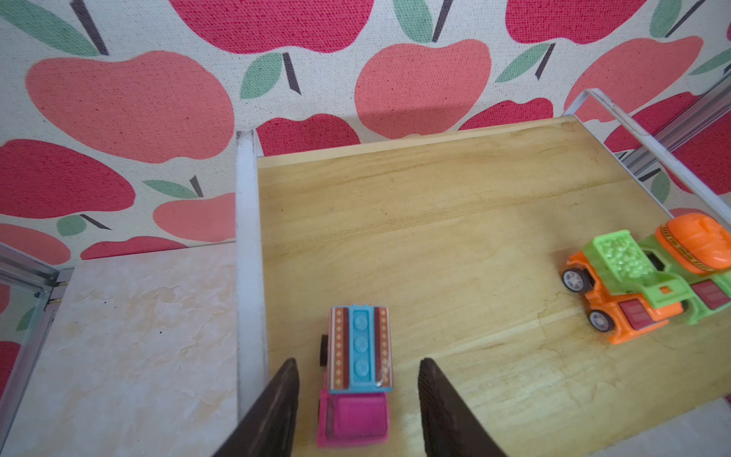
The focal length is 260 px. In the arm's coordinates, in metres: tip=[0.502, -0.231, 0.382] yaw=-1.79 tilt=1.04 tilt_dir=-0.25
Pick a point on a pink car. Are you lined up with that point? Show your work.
Pink car: pixel (358, 376)
Going straight down, the gripper lands at: (357, 370)
Error right in the picture ≈ 0.000 m
Error up in the picture ≈ -0.002 m
Picture right, in the arm's axes = (cos(yaw), sin(yaw)) = (cos(-1.79), sin(-1.79)) = (-0.217, -0.976)
Picture up, in the arm's axes = (-sin(yaw), cos(yaw)) = (0.976, -0.217)
Move = error right × picture right + error up × picture up = 0.000 × (-0.217, -0.976) + (-0.002) × (0.976, -0.217) = (-0.002, 0.000) m
Target = tip + move = (0.502, -0.231) + (-0.002, 0.000) = (0.500, -0.231) m
Distance to move = √((-0.002)² + 0.000²) = 0.002 m
Lined up (within 0.02 m)? 0.002 < 0.02, so yes
